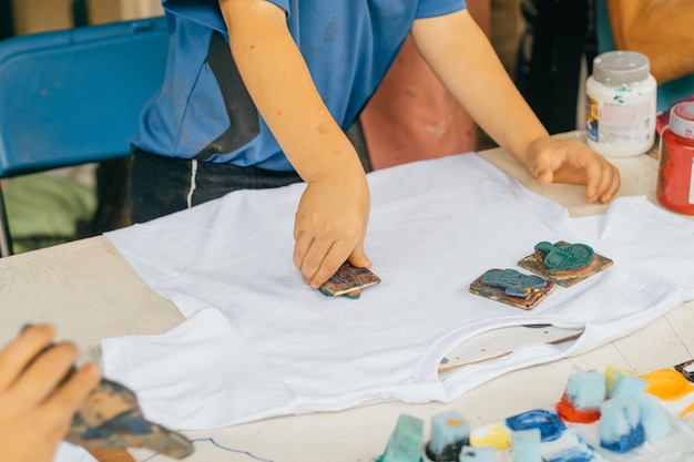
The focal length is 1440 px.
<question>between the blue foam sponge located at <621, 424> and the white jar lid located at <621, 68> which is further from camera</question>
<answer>the white jar lid</answer>
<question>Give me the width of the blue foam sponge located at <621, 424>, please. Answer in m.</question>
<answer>0.031 metres</answer>
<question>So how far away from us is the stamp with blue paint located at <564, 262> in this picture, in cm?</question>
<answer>125.8 centimetres</answer>
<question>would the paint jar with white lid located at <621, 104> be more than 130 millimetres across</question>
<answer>nope</answer>
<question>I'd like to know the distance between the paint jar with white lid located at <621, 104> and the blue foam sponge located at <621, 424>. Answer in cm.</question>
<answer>45.7 centimetres</answer>
